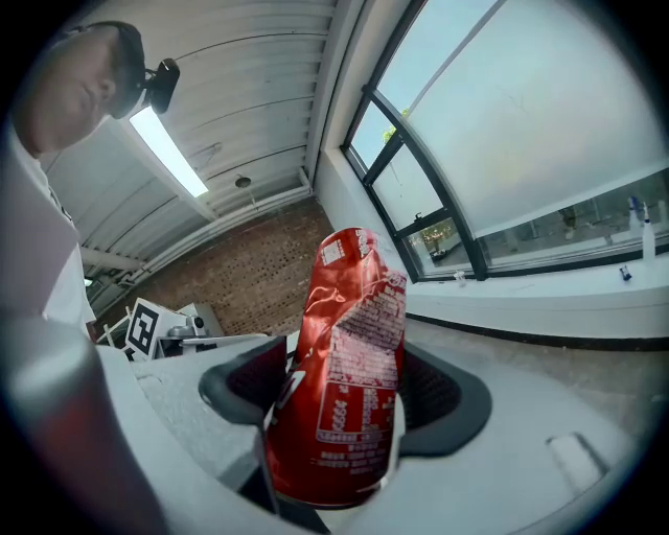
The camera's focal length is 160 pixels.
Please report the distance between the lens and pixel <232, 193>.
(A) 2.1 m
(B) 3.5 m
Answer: A
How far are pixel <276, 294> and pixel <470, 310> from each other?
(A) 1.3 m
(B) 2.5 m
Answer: B
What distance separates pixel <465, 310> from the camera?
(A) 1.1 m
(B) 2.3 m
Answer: A
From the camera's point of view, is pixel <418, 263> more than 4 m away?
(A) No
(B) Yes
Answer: A
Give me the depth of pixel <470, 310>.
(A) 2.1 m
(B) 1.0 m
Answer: B
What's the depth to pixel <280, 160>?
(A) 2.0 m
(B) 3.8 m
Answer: A
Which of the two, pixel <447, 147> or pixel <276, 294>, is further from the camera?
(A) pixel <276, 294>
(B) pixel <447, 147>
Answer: A
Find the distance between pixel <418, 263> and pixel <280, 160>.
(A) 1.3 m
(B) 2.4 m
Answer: B
